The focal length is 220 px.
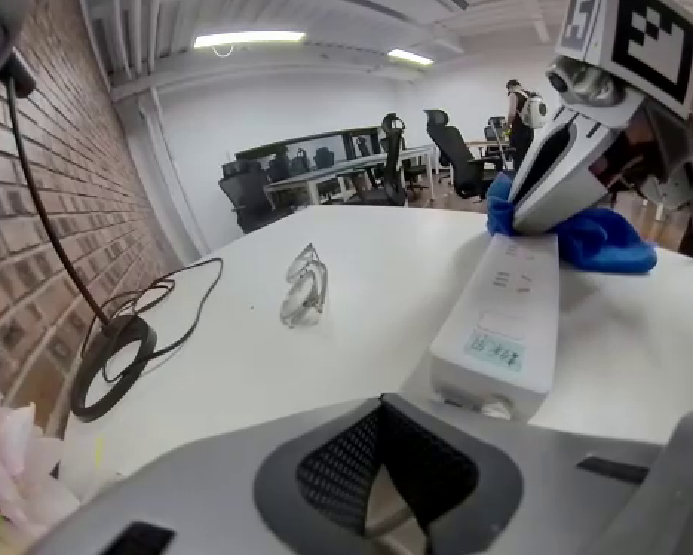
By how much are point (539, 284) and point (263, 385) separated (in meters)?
0.193

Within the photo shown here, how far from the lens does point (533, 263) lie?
11.9 centimetres

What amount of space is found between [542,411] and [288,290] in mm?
240

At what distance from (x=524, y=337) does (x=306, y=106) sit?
14.718 feet

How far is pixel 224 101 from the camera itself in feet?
8.630

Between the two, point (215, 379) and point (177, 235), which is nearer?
point (215, 379)

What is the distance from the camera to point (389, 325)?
159mm

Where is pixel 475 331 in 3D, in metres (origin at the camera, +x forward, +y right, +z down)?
(0.100, 0.065, 0.028)

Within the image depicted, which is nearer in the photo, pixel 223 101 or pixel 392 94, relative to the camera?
pixel 223 101

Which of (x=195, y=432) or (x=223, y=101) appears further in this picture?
(x=223, y=101)

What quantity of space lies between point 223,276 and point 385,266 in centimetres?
26.3

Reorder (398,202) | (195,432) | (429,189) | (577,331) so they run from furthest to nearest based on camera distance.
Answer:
1. (429,189)
2. (398,202)
3. (195,432)
4. (577,331)

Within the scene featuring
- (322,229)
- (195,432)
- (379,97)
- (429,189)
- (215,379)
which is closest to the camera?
(195,432)

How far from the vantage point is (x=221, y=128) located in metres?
2.758

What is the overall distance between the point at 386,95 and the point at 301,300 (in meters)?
5.764

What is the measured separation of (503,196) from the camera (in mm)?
166

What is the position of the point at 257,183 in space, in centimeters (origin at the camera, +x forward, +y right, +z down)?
(261.1, -111.3, -115.7)

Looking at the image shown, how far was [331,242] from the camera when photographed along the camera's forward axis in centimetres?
33.5

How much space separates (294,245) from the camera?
1.213ft

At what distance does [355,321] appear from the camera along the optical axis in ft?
0.571

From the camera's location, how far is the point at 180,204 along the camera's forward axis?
8.791 ft

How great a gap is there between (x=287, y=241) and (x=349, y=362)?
0.308 metres

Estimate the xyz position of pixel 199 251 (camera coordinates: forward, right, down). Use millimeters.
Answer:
(2995, -2125, -382)
